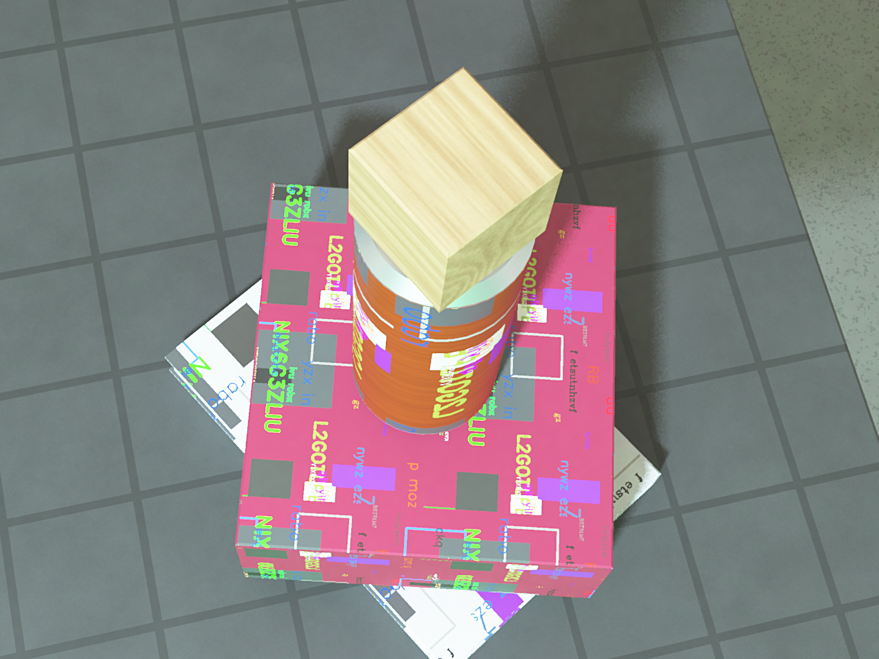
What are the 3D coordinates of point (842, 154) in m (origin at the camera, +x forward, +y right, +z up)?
(1.751, 0.470, 0.203)

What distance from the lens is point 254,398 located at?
1.806 ft

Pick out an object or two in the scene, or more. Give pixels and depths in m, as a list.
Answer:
- cube (451,188): 0.392 m

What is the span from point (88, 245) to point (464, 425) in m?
0.200

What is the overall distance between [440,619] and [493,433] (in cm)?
8.4

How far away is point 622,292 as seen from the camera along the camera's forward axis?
2.148 ft

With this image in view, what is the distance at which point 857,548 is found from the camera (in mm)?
620

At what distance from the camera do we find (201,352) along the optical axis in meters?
0.617

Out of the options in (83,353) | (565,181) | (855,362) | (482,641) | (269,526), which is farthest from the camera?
(855,362)

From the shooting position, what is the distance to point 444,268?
39.3 cm

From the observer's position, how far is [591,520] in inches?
21.32

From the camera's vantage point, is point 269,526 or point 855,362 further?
point 855,362

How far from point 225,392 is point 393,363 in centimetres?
14.8

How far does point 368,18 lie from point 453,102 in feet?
1.013

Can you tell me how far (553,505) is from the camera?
54.3 centimetres

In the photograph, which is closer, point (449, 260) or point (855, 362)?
point (449, 260)

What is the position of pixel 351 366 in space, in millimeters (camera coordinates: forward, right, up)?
(557, -33, -14)

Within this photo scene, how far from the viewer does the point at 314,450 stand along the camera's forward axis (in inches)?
21.45
